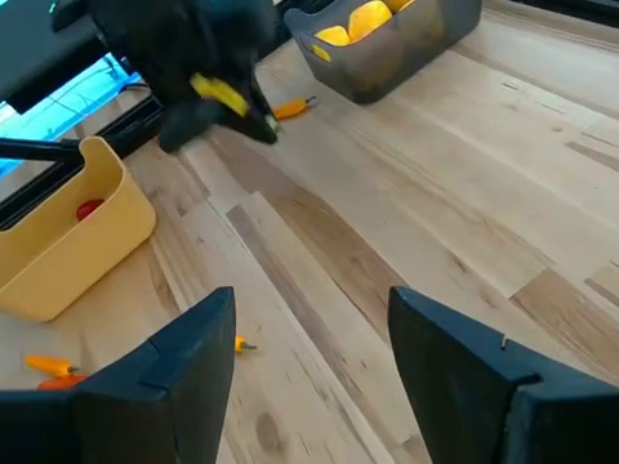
Quick one: point x=326, y=133 or point x=442, y=293, which is farther out from the camera? Point x=326, y=133.
Quick one: point x=486, y=374 or point x=497, y=204, which is farther out from the camera? Point x=497, y=204.
Quick one: point x=320, y=199 or point x=457, y=208, which is farther out from the camera? Point x=320, y=199.
How much distance separates the camera from point x=39, y=275? Approx. 15.6 inches.
So how far is point x=497, y=204 from point x=442, y=293? Approx. 3.6 inches.
